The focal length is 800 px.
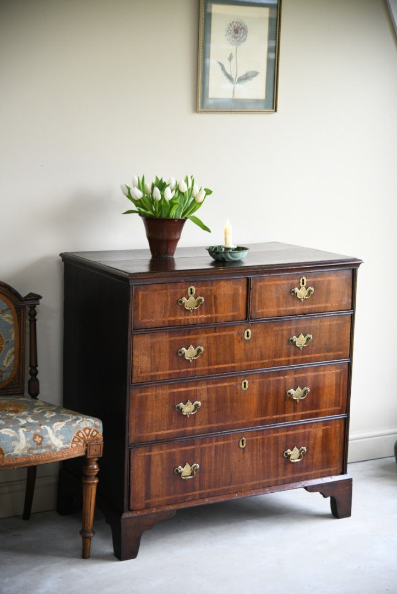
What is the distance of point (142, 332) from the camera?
2.60 m

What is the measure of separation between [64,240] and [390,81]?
164 cm

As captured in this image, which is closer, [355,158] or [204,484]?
[204,484]

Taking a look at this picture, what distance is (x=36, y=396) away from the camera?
9.59 feet

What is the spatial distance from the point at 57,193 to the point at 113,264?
0.45 m

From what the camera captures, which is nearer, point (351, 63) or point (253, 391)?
point (253, 391)

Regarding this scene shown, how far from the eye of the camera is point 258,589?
2547 millimetres

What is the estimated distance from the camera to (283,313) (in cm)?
284

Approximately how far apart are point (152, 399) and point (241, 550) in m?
0.66

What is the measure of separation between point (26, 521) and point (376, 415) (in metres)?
1.72

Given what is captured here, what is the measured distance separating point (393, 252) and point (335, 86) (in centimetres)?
82

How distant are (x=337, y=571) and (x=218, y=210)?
1.46 m

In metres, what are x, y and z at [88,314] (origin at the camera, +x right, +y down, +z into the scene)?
(-0.39, 0.06, 2.83)

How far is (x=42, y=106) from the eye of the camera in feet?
9.46

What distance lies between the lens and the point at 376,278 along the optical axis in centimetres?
369

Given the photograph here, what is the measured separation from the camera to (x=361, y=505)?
3.23 meters

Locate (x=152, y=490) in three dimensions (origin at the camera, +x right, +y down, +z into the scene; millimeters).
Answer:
(-157, 661, 2713)

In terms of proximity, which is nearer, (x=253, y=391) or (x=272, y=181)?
(x=253, y=391)

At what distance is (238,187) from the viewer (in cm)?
330

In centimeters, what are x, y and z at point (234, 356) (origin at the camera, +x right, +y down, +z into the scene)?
(12, 21, 277)

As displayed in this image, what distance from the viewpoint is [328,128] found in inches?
136
